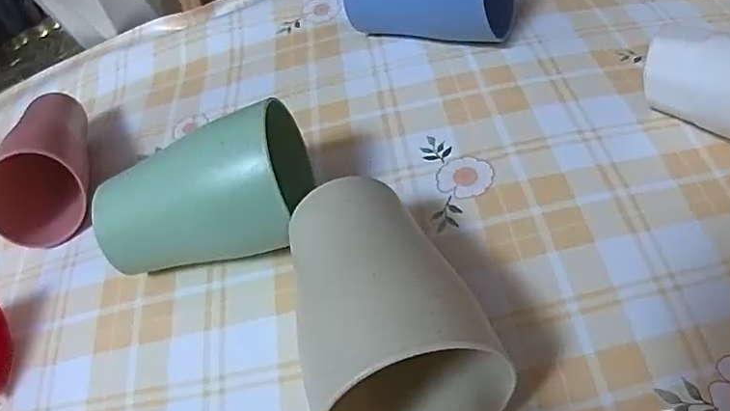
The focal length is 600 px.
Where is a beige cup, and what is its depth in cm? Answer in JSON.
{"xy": [392, 335], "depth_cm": 18.2}
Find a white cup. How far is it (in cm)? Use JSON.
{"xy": [709, 78], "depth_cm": 27.2}
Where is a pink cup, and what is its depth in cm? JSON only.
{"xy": [34, 196], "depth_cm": 34.0}
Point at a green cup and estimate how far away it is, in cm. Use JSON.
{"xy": [222, 192], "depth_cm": 25.3}
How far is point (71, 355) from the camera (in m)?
0.282
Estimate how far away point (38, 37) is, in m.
0.625
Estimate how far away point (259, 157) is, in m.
0.246
